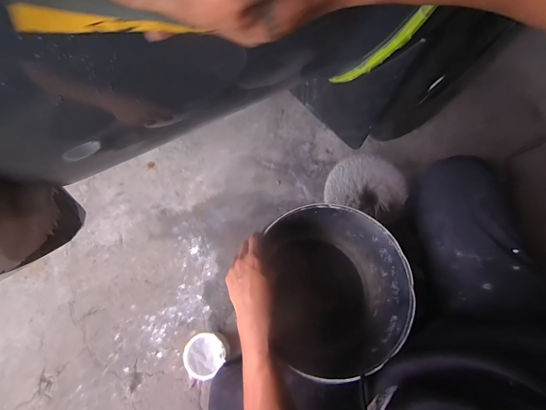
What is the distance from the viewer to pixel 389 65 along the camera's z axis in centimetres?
46.1

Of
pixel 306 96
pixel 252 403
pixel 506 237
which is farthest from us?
pixel 306 96

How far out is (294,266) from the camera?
0.682 m

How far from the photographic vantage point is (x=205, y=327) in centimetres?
79.0

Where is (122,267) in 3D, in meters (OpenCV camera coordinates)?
(-0.456, 0.189, 0.837)

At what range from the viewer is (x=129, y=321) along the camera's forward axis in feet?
2.602

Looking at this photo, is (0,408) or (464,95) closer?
(0,408)

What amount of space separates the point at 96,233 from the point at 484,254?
0.958 metres

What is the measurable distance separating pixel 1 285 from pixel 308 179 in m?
0.986

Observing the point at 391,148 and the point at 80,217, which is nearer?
the point at 80,217

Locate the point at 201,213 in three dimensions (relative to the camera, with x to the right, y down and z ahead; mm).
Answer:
(-235, 27, 910)

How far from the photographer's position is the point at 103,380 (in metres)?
0.735

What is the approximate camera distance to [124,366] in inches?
29.50

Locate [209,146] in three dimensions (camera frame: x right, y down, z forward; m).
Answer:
(-0.229, -0.209, 0.988)

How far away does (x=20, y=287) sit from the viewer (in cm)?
81.2

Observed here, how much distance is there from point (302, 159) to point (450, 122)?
1.832 feet

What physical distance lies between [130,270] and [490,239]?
898 mm

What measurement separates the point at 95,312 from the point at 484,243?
0.965 meters

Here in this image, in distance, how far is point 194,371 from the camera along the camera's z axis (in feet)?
2.322

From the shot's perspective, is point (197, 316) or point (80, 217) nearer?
point (80, 217)

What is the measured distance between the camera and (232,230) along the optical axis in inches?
35.16

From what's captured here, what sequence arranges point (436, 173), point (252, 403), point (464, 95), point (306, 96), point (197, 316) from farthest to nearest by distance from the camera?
1. point (464, 95)
2. point (197, 316)
3. point (306, 96)
4. point (436, 173)
5. point (252, 403)

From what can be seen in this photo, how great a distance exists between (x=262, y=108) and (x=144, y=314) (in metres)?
0.801
